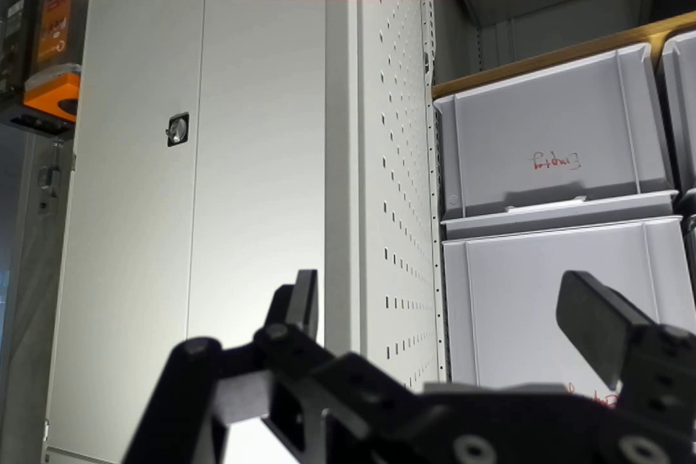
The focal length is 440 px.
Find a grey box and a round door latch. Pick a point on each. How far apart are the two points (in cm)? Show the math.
Grey box: at (552, 138), depth ≈ 81.9 cm
Round door latch: at (179, 122), depth ≈ 131.6 cm
Difference in the image plane ≈ 89.5 cm
Depth difference = 131.6 − 81.9 = 49.7 cm
Total distance = √(difference in the image plane² + depth difference²) = √(89.5² + 49.7²) = 102.4 cm
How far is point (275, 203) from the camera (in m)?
1.088
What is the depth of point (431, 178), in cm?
90.2
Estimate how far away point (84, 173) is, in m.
1.532
